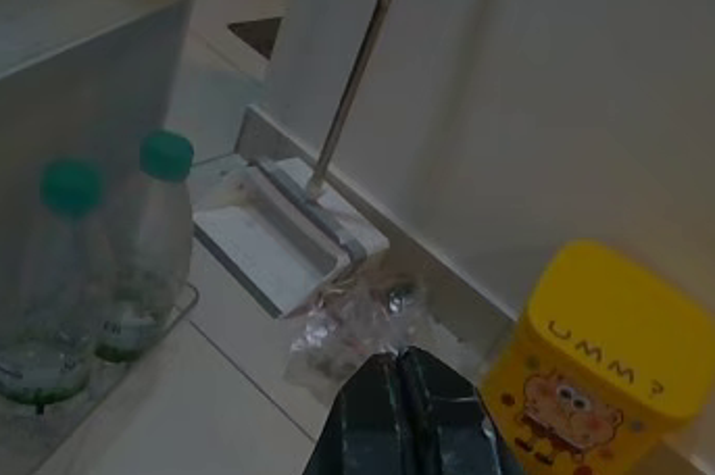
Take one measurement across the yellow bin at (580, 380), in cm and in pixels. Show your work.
Physical size ≈ 17.3 cm
Endpoints: (514, 336), (661, 434)
Size in pixels = √((661 − 514)² + (434 − 336)²) = 177 px
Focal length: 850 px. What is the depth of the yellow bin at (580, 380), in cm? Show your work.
Distance from the camera = focal length × physical size / size in pixels = 850 × 17.3 / 177 = 83.1 cm
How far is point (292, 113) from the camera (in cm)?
105.4
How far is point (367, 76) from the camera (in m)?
1.00
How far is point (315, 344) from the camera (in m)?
0.94
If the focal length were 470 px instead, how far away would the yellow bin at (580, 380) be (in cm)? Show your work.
Distance from the camera = focal length × physical size / size in pixels = 470 × 17.3 / 177 = 45.9 cm
